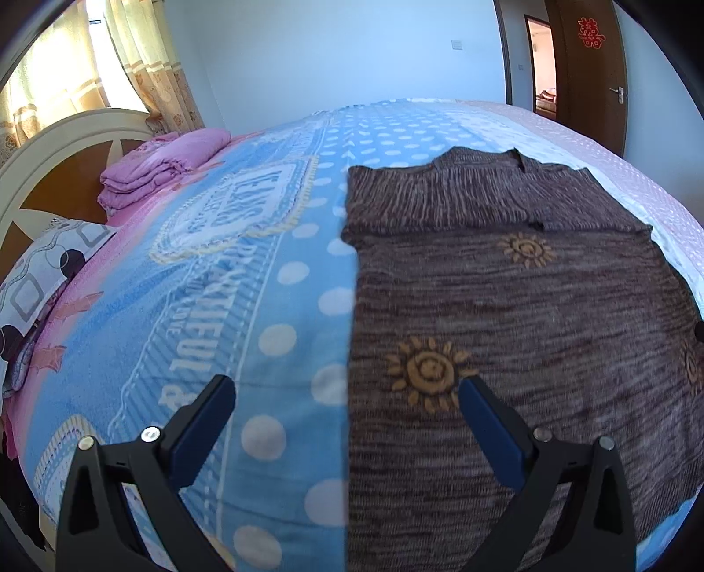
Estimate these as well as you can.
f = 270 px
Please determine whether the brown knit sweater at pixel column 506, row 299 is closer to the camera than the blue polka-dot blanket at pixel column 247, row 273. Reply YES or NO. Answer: YES
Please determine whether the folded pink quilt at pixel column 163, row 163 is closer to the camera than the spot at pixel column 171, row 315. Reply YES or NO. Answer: NO
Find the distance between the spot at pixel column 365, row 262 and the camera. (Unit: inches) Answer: 9.0
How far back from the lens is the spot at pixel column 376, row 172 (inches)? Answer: 14.1
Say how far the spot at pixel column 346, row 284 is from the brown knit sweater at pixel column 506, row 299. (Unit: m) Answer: 0.129
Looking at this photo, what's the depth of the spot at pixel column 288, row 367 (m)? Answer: 0.174
